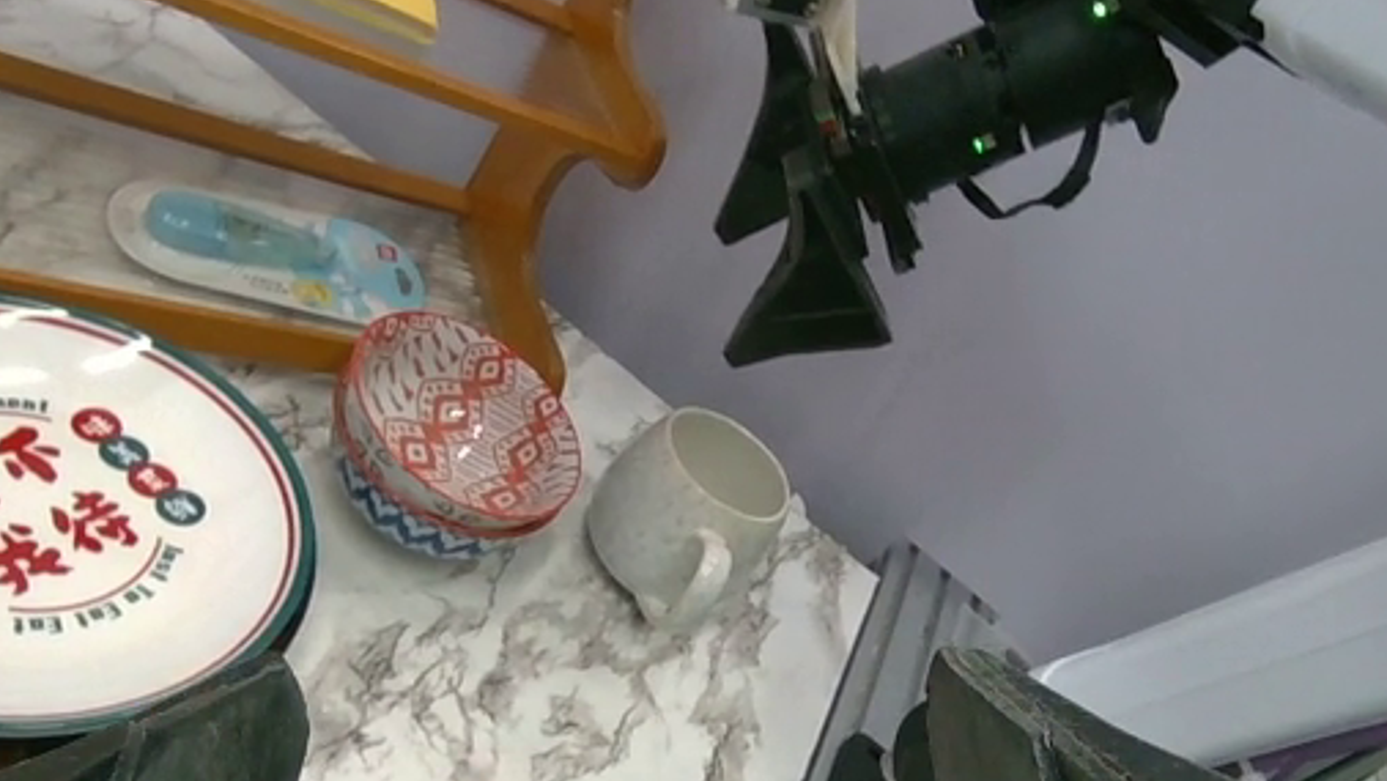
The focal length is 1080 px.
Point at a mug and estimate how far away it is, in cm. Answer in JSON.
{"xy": [689, 511], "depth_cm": 52.7}
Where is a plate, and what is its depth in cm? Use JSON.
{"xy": [42, 519], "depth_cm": 39.1}
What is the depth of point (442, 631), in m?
0.496
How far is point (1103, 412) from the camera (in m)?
0.671
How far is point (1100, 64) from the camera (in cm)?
40.3
